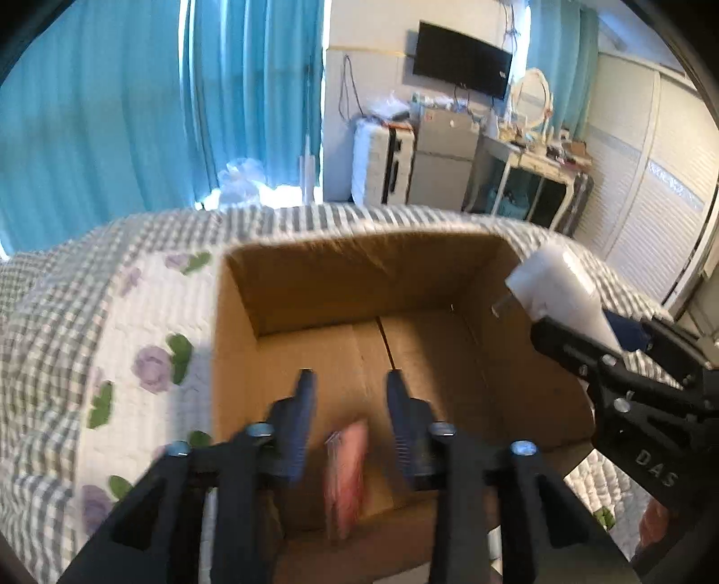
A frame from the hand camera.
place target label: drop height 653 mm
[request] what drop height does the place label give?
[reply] 653 mm
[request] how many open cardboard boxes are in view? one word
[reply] One
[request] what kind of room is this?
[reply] It looks like a bedroom with blue curtains.
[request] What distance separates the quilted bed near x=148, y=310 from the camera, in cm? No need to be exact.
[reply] 23
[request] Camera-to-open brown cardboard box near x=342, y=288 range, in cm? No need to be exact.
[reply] 21
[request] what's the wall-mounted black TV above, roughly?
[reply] It's above the small grey fridge and the white suitcase next to it.
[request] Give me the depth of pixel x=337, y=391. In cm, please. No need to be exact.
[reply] 23
